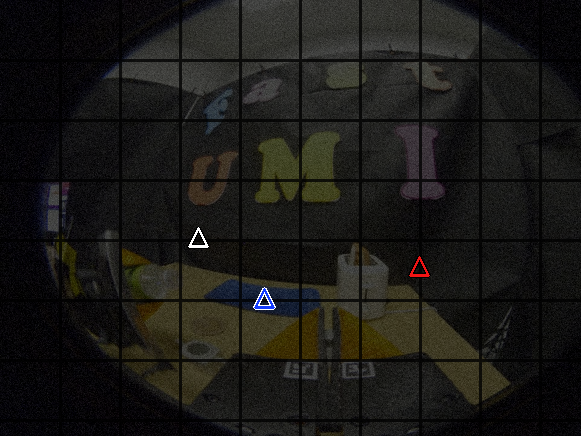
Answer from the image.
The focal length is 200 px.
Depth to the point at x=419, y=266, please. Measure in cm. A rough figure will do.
54 cm or so.
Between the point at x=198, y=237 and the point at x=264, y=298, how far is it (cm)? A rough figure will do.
Around 53 cm, point to point.
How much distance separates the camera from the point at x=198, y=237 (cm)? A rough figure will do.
The point at x=198, y=237 sits about 90 cm away.
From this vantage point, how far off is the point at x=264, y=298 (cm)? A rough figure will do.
Somewhere near 57 cm.
